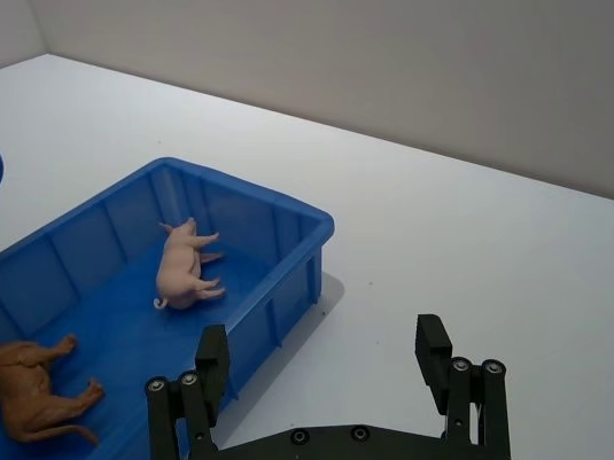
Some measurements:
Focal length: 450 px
* **the white worktop at (495, 240) range from camera:** 40.1 cm
* **camera range to the spot at (337, 122):** 58.1 cm
* **depth of the spot at (570, 115):** 42.4 cm
* **viewer distance to the spot at (489, 419):** 13.7 cm
* **the spot at (70, 69) observed depth:** 77.9 cm
* **sensor-to-spot at (150, 94) distance:** 68.0 cm
* **greater camera distance (the spot at (82, 63), the spot at (23, 223)):** The spot at (82, 63)
